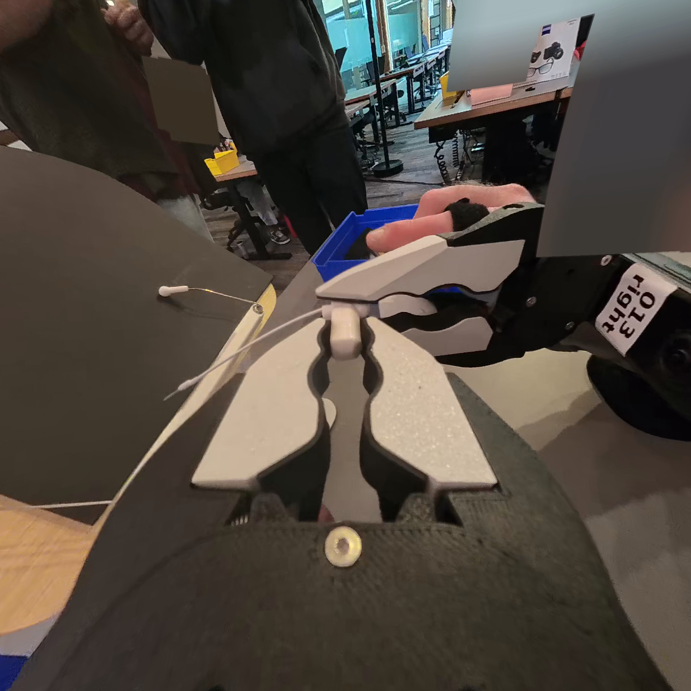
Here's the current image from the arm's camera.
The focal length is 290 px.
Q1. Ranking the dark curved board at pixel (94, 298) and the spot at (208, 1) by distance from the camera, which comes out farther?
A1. spot at (208, 1)

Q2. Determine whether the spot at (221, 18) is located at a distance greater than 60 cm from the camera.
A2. Yes.

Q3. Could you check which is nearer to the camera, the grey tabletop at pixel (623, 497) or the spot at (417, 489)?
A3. spot at (417, 489)

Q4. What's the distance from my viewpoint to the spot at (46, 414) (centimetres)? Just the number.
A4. 20

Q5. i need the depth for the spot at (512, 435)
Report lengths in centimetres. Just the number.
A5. 7

